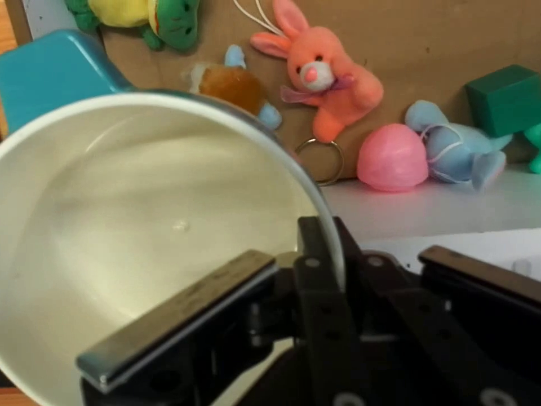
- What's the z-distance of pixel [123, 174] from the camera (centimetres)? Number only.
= 17.6
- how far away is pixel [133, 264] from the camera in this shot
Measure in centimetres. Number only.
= 18.9
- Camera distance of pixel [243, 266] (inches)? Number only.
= 4.9
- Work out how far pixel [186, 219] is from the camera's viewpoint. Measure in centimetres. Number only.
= 18.5
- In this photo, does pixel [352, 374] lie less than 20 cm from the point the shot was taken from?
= yes
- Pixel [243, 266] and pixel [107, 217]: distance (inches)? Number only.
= 3.5
